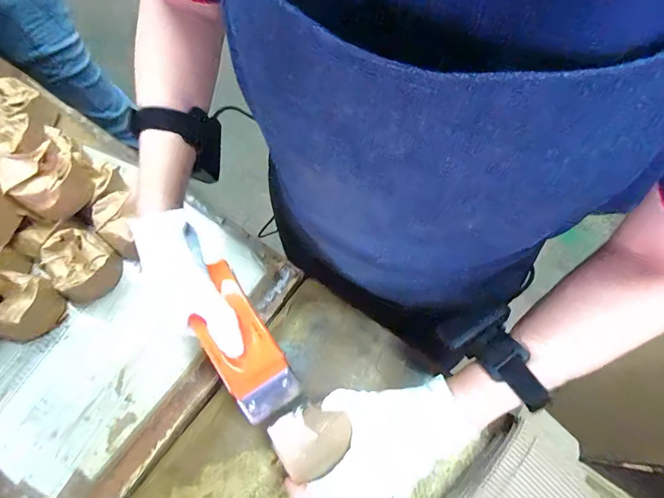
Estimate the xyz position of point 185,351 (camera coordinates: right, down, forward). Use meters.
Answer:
(-0.174, 0.122, 0.441)

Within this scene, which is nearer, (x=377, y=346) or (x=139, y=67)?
(x=139, y=67)

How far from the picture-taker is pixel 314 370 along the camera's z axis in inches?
17.44

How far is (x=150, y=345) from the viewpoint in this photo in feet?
1.46

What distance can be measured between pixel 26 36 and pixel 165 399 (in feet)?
2.98

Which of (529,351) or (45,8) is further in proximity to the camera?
(45,8)

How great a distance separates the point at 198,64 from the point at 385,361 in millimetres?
381

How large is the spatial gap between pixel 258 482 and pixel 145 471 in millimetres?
121

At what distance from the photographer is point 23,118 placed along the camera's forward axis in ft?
1.55

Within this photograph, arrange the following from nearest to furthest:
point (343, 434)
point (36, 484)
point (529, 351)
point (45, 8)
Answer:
1. point (529, 351)
2. point (343, 434)
3. point (36, 484)
4. point (45, 8)

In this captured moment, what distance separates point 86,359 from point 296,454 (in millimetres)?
288

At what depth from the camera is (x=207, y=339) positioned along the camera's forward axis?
332 millimetres

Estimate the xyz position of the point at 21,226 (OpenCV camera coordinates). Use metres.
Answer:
(-0.379, -0.027, 0.453)

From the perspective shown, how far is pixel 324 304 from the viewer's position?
1.563 feet

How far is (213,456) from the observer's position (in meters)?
0.40

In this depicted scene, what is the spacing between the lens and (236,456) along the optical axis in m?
0.40

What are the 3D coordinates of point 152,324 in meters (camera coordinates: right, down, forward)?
(-0.219, 0.092, 0.451)

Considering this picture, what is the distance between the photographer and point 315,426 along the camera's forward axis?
0.34m

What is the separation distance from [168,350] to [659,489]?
0.71 metres

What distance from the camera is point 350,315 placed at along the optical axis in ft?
1.56

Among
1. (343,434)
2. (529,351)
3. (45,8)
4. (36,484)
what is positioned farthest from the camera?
(45,8)

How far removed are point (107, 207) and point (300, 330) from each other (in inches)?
11.21
